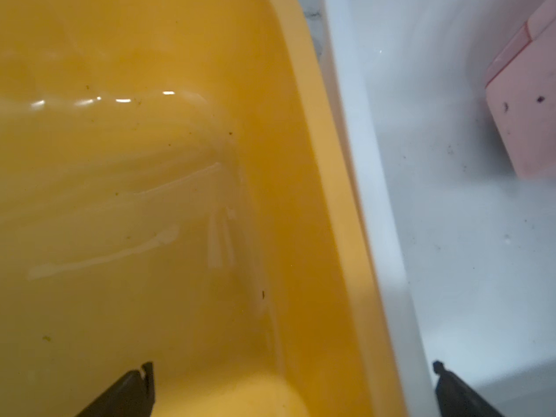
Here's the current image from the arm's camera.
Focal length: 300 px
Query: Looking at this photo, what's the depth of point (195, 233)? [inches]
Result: Somewhere near 5.1 inches.
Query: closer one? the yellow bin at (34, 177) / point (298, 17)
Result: Going with point (298, 17).
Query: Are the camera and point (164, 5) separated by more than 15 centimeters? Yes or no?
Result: No.
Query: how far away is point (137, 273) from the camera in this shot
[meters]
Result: I'd say 0.124 meters.
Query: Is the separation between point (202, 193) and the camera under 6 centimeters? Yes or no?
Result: No.
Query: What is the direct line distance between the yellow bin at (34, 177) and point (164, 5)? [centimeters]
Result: Approximately 8.4 centimeters.
